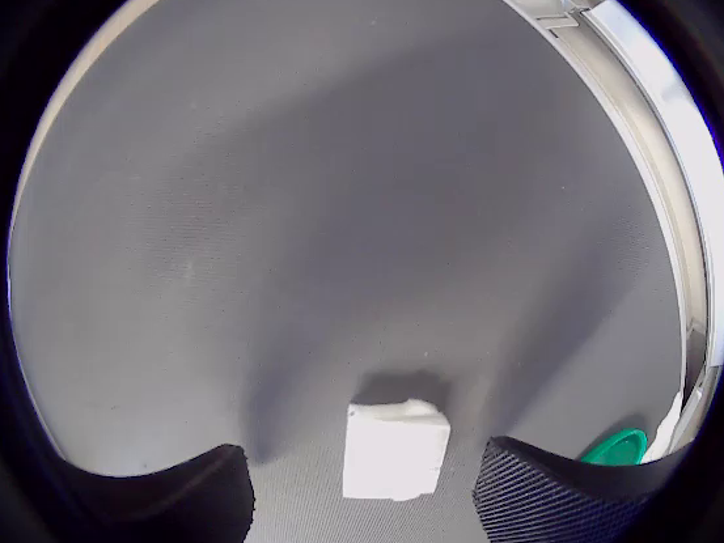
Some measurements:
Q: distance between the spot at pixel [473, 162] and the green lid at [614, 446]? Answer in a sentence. The straight-line distance between the spot at pixel [473, 162] and the green lid at [614, 446] is 4.9 inches.
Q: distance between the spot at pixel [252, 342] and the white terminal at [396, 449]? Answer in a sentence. The straight-line distance between the spot at pixel [252, 342] and the white terminal at [396, 449] is 1.7 inches.
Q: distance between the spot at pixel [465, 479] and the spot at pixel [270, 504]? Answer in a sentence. The straight-line distance between the spot at pixel [465, 479] and the spot at pixel [270, 504] is 2.4 inches.
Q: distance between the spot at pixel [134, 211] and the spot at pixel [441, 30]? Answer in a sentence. The straight-line distance between the spot at pixel [134, 211] and the spot at pixel [441, 30] is 4.3 inches.
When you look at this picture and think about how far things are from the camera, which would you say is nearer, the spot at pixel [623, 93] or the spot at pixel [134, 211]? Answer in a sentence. From the camera's viewpoint, the closer of the spot at pixel [623, 93] and the spot at pixel [134, 211] is the spot at pixel [134, 211].
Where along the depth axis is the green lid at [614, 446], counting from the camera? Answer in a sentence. The picture puts the green lid at [614, 446] at a depth of 3.5 inches.
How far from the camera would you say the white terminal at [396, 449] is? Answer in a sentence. The scene depth at the white terminal at [396, 449] is 3.0 inches.
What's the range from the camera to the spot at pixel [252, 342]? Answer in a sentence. In this image, the depth of the spot at pixel [252, 342] is roughly 3.4 inches.
